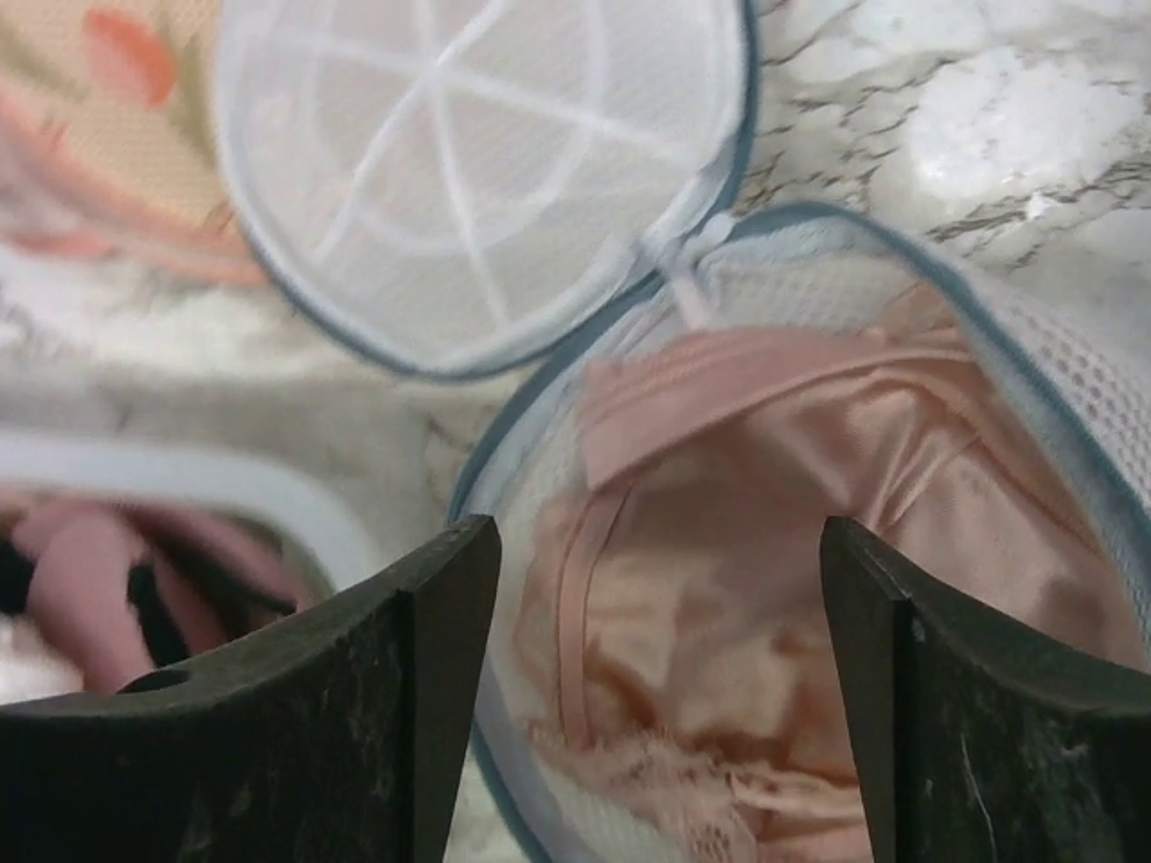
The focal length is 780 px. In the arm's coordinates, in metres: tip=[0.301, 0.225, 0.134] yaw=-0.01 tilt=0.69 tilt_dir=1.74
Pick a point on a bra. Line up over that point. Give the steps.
Bra: pixel (768, 522)
Going straight down, the gripper lands at: (677, 494)
Error right in the image ≈ 0.020 m
Error up in the image ≈ -0.006 m
Image right, in the arm's axes = (cos(yaw), sin(yaw)) = (cos(-0.01), sin(-0.01)) = (1.000, -0.010)
Image up, in the arm's axes = (-sin(yaw), cos(yaw)) = (0.010, 1.000)
Move = error right × image right + error up × image up = 0.020 × (1.000, -0.010) + (-0.006) × (0.010, 1.000) = (0.020, -0.006) m
Goal = tip + move = (0.301, 0.225) + (0.020, -0.006) = (0.321, 0.219) m
Distance to move = √(0.020² + (-0.006)²) = 0.021 m
Already lined up (within 0.02 m)? 0.021 ≥ 0.02, so no
